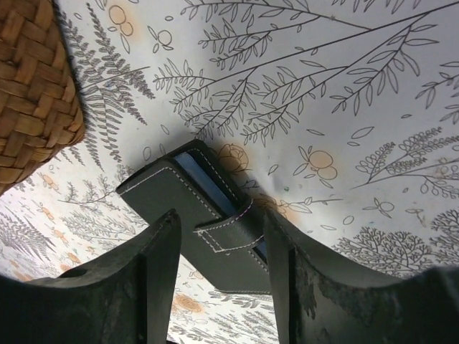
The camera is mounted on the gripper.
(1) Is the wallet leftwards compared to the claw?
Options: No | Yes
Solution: Yes
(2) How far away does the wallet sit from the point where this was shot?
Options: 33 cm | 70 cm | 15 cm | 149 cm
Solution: 15 cm
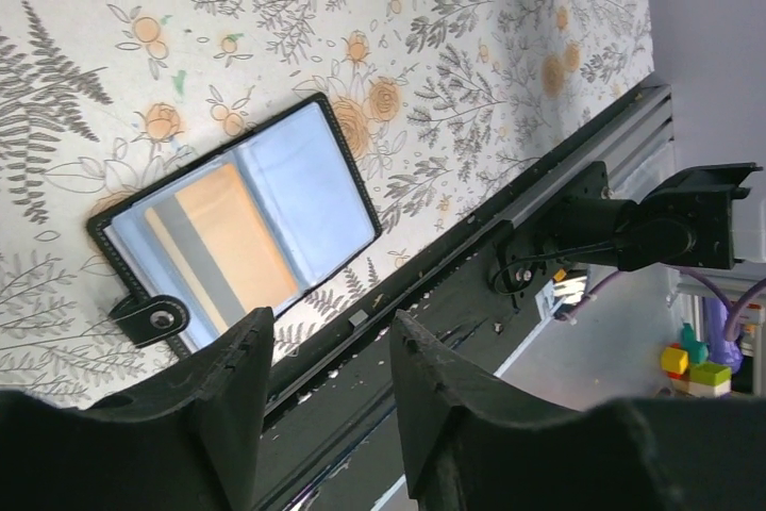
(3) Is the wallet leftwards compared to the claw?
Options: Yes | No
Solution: Yes
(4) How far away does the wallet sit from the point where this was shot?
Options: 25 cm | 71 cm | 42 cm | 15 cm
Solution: 25 cm
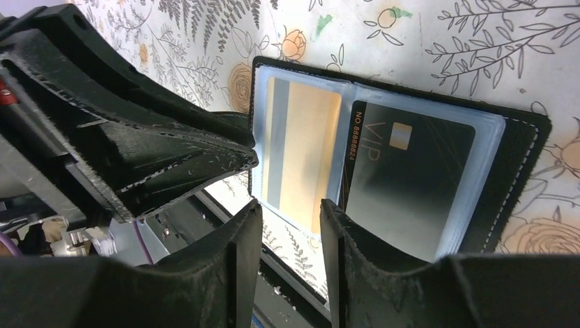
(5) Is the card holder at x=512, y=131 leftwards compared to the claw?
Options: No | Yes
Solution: No
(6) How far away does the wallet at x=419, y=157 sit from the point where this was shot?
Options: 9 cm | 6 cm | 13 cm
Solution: 13 cm
